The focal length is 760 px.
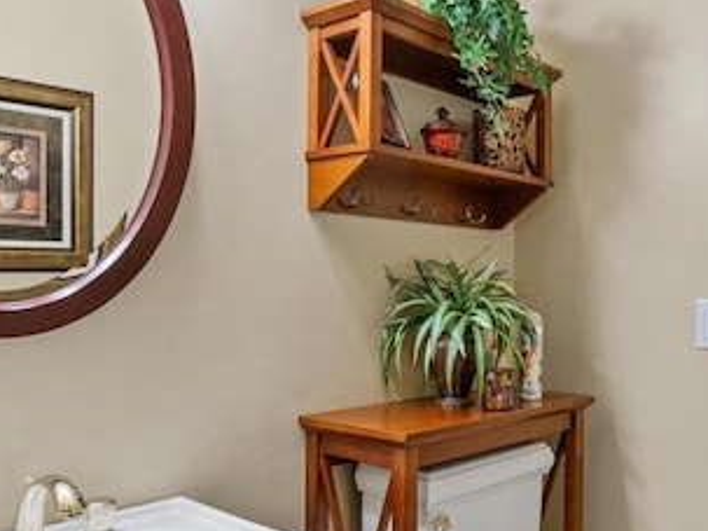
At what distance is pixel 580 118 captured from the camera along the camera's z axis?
2026 millimetres

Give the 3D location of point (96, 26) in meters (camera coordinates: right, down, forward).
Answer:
(-0.42, -0.40, 1.40)

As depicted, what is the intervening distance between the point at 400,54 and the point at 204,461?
0.98m

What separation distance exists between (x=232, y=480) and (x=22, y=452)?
0.40m

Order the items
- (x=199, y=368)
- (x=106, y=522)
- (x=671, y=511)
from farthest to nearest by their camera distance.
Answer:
1. (x=671, y=511)
2. (x=199, y=368)
3. (x=106, y=522)

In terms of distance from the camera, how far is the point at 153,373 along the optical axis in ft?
4.75

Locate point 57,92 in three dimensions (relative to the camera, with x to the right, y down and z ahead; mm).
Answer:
(-473, -280, 1359)

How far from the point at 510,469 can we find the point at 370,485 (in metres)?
0.33

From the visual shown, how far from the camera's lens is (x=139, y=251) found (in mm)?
1415

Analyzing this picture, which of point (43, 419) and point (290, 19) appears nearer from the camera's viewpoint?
point (43, 419)

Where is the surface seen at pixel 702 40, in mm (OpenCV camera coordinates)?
(852, -550, 1777)

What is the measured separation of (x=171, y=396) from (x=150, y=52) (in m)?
0.62

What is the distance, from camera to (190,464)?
1.50 meters

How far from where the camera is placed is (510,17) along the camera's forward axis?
1671 mm

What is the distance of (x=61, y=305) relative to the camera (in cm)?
133

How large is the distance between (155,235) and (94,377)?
266 millimetres

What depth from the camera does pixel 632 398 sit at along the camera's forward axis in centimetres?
189

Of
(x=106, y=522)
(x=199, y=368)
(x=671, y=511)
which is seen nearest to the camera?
(x=106, y=522)

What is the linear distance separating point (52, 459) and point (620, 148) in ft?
4.82

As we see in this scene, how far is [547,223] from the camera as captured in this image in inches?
82.9

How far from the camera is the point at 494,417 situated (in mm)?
1637

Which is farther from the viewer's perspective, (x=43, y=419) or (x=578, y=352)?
(x=578, y=352)

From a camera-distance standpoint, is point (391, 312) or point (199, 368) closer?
point (199, 368)
